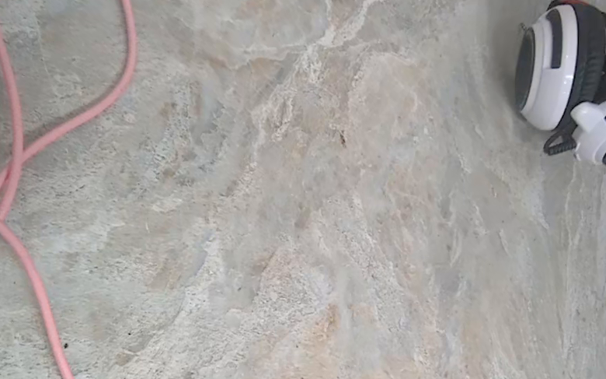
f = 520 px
Can you tell me whether the surface at column 154, row 39 or the surface at column 253, row 5 is closer to the camera? The surface at column 154, row 39
what is distance of the surface at column 231, row 293 to the camera
Give it in cm. Round it. Say it as you would aloud. Twenty-nine centimetres
Distance of the surface at column 219, row 359 from the lens, in cm? Round it. Say it as you would aloud. Twenty-seven centimetres
closer to camera: the surface at column 593, row 59 or the surface at column 306, row 153? The surface at column 306, row 153
What distance separates the surface at column 154, row 39 from the surface at column 219, row 359, in cm? Round it. Say it as you would aloud. Seventeen centimetres
I'm checking: the surface at column 373, row 89 further than 27 centimetres from the camera? Yes
